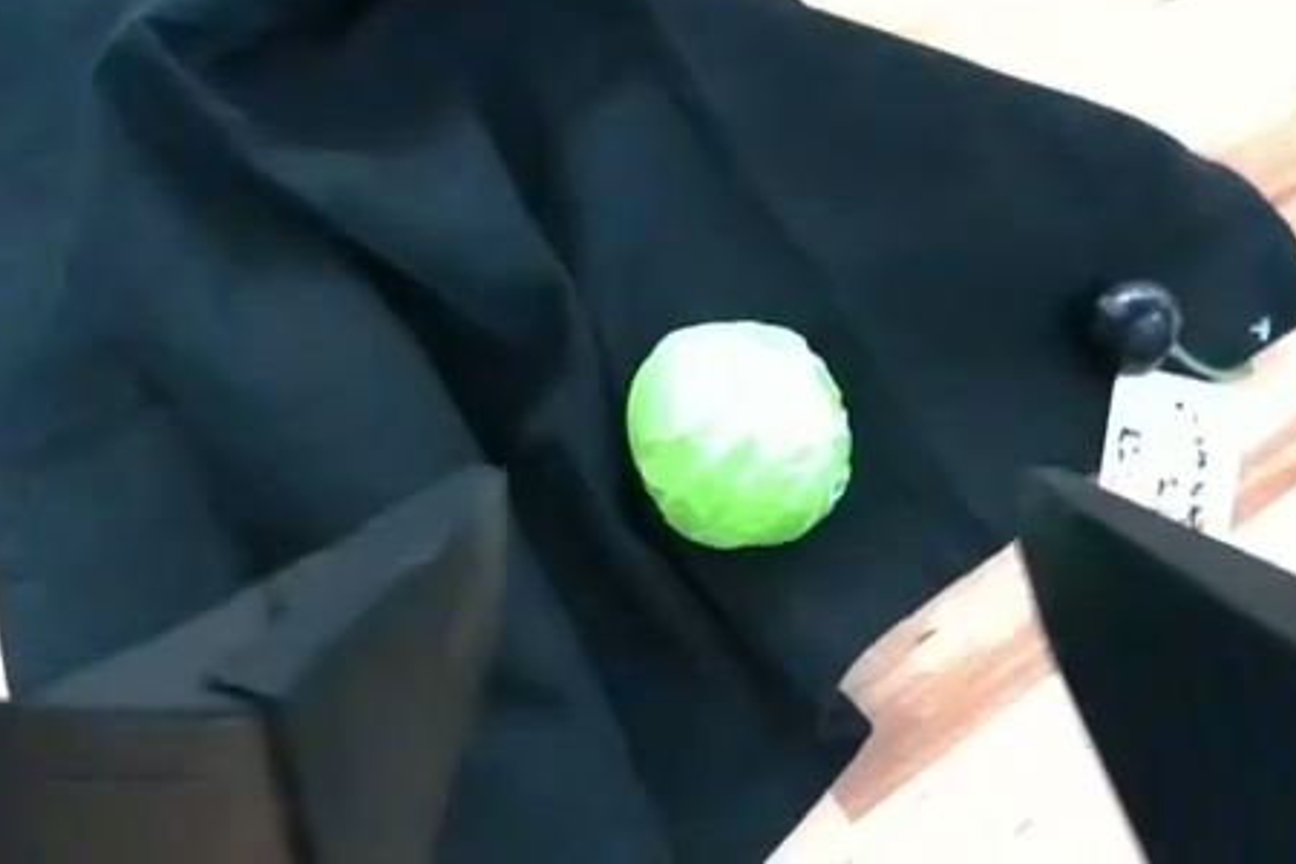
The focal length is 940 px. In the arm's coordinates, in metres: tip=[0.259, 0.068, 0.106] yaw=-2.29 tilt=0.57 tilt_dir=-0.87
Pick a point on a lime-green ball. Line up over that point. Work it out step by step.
Lime-green ball: at (738, 427)
Spot straight below the gripper: (710, 533)
Offset right in the image: about 0.005 m
Offset up in the image: about 0.020 m
Image right, in the arm's axes = (cos(yaw), sin(yaw)) = (cos(-2.29), sin(-2.29)) = (-0.659, -0.752)
Image up, in the arm's axes = (-sin(yaw), cos(yaw)) = (0.752, -0.659)
Move = offset right * image right + offset up * image up = 0.005 * (-0.659, -0.752) + 0.020 * (0.752, -0.659) = (0.012, -0.017) m
New position = tip + move = (0.259, 0.068) + (0.012, -0.017) = (0.271, 0.051) m
Distance to move = sqrt(0.012^2 + (-0.017)^2) = 0.021 m
Lined up already (within 0.02 m)? 0.021 >= 0.02, so no
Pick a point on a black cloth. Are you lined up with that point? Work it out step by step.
Black cloth: at (303, 171)
Spot straight below the gripper: (710, 533)
Offset right in the image: about -0.083 m
Offset up in the image: about 0.071 m
Image right, in the arm's axes = (cos(yaw), sin(yaw)) = (cos(-2.29), sin(-2.29)) = (-0.659, -0.752)
Image up, in the arm's axes = (-sin(yaw), cos(yaw)) = (0.752, -0.659)
Move = offset right * image right + offset up * image up = -0.083 * (-0.659, -0.752) + 0.071 * (0.752, -0.659) = (0.108, 0.016) m
New position = tip + move = (0.259, 0.068) + (0.108, 0.016) = (0.367, 0.084) m
Distance to move = sqrt(0.108^2 + 0.016^2) = 0.109 m
Lined up (within 0.02 m)? 0.109 >= 0.02, so no
